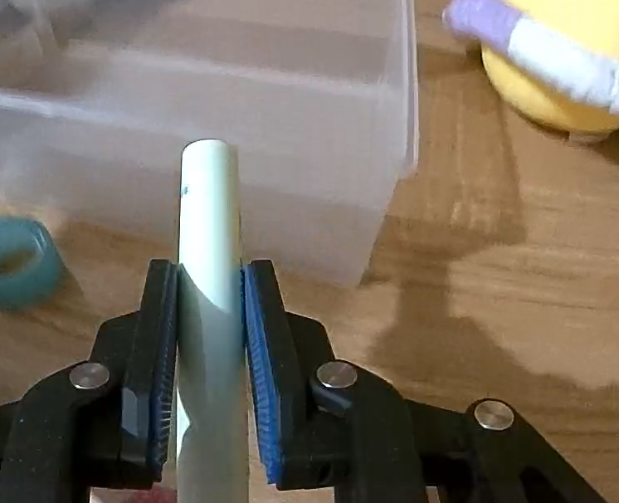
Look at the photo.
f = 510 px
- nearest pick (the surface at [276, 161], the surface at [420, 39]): the surface at [276, 161]
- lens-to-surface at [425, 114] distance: 29.2 centimetres
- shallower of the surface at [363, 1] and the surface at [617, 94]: the surface at [617, 94]
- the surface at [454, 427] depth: 7.9 centimetres
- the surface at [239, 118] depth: 27.6 centimetres
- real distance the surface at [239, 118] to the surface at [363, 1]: 9.8 centimetres
